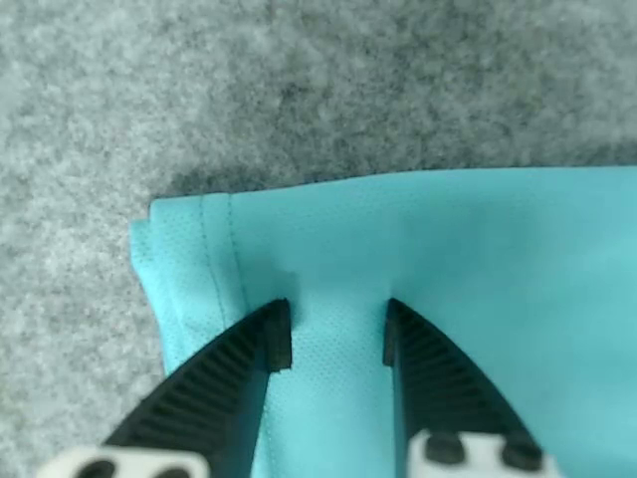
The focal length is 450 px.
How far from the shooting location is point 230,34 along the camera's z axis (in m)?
0.103

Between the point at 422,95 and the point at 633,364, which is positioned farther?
the point at 633,364

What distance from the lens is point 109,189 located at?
11.4cm

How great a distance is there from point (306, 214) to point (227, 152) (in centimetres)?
2.5

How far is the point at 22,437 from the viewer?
0.136m

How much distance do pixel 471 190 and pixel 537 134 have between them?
2.1cm

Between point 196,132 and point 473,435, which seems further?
point 196,132

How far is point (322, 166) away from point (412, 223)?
27 millimetres

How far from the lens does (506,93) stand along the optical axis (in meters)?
0.108

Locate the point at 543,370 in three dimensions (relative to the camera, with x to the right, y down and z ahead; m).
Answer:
(0.064, 0.037, 0.129)

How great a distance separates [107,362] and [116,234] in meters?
0.039

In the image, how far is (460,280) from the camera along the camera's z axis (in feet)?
0.396

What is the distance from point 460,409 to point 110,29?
0.110m

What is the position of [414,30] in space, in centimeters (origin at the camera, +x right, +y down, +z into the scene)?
(2.2, -4.8, 10.3)

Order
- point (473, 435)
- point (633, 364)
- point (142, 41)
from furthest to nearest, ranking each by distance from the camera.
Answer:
point (633, 364) > point (142, 41) > point (473, 435)

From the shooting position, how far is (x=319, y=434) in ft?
0.434

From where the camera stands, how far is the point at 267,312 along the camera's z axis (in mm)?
116

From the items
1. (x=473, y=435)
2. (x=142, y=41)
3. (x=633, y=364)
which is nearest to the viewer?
(x=473, y=435)

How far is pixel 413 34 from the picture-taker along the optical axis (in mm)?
104

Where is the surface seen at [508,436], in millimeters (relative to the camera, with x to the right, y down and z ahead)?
(32, 33, 77)

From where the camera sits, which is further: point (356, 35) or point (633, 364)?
point (633, 364)

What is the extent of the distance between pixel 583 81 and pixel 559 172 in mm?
22

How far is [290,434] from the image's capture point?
0.433ft
